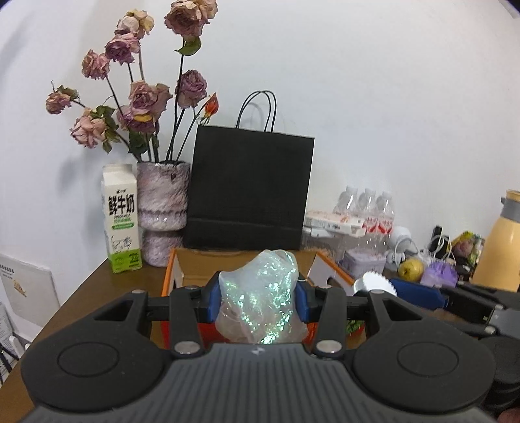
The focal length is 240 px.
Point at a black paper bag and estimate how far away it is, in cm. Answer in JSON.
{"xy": [250, 178], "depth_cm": 51.2}
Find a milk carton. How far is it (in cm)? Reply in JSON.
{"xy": [120, 184], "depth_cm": 44.2}
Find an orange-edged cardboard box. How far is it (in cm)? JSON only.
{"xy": [188, 266], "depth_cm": 49.9}
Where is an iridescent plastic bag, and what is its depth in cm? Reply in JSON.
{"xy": [257, 312], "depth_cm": 11.8}
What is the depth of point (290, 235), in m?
0.544
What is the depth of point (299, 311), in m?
0.113
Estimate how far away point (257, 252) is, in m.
0.528
